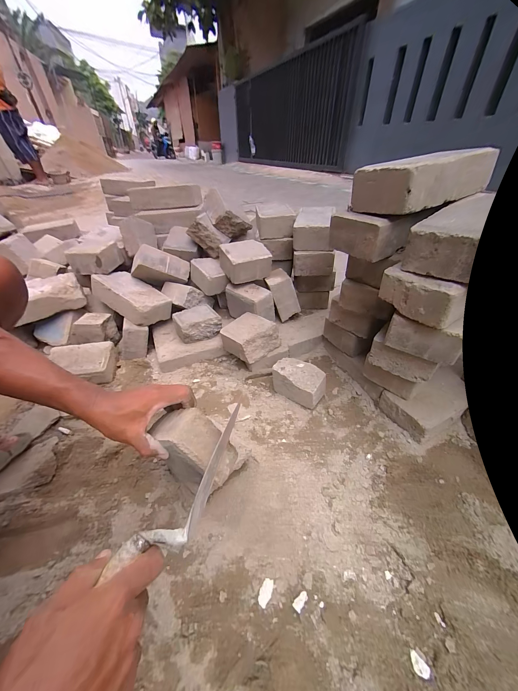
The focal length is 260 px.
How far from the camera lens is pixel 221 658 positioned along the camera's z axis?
11.80 inches

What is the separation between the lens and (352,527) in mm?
396

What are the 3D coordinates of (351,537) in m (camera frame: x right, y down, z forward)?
(0.141, 0.292, 0.388)

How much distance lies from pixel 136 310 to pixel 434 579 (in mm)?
740

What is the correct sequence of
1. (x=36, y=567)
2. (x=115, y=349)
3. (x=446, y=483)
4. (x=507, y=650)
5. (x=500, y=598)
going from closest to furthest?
(x=507, y=650) < (x=500, y=598) < (x=36, y=567) < (x=446, y=483) < (x=115, y=349)

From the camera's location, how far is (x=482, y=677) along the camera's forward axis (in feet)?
0.912

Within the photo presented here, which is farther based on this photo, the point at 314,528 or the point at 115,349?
the point at 115,349

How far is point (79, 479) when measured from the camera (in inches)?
17.99

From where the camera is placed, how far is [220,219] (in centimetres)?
69.8

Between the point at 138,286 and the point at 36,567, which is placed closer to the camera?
the point at 36,567

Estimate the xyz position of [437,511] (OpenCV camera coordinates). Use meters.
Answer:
(0.283, 0.262, 0.403)

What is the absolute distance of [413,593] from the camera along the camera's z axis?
334 millimetres

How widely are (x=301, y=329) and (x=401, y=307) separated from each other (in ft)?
1.072

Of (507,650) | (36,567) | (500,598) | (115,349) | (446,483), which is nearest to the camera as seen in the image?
(507,650)

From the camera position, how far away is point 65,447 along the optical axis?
1.643 feet

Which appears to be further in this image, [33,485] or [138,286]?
[138,286]

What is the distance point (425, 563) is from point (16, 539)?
599mm

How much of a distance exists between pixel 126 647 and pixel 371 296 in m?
0.522

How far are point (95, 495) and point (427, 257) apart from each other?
0.637 metres

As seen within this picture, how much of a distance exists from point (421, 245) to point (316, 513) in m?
0.431

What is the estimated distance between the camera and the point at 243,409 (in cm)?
57.8

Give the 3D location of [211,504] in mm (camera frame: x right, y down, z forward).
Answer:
(-80, 270, 434)

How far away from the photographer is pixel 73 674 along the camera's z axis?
0.158 m
